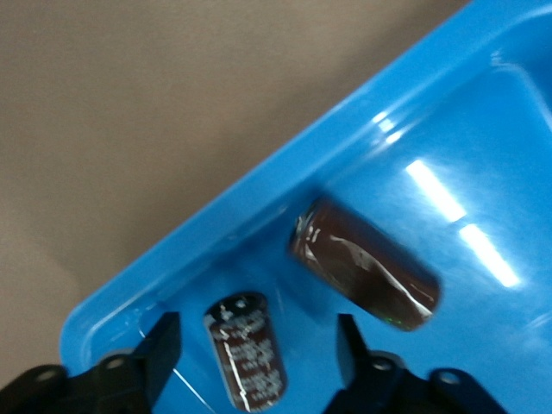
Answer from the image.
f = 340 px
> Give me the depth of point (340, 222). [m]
0.133 metres.
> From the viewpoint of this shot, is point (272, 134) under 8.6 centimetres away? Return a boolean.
False
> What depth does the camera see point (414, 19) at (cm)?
12.8 centimetres.
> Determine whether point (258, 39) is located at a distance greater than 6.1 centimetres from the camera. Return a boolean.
True
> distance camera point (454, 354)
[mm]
163 millimetres.
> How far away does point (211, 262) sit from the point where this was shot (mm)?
159 millimetres.
